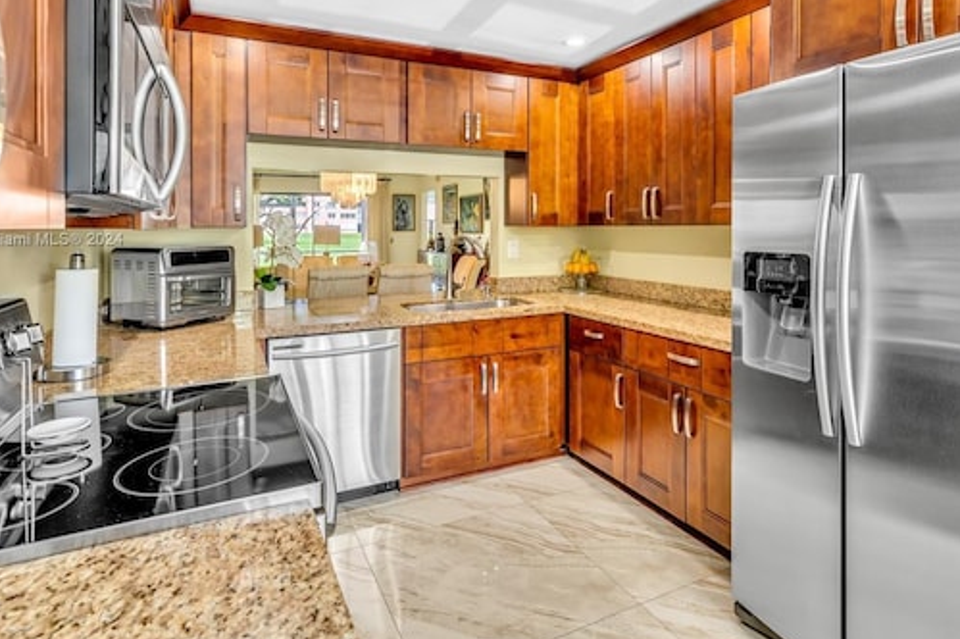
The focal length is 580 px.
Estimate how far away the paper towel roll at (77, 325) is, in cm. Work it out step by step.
Edges: (77, 268), (73, 369)
Actual span ~ 29.9 cm
Span in pixels = sqrt((77 - 73)**2 + (369 - 268)**2) = 101 px
Distance from the camera = focal length * actual span / span in pixels = 580 * 29.9 / 101 = 171.7 cm
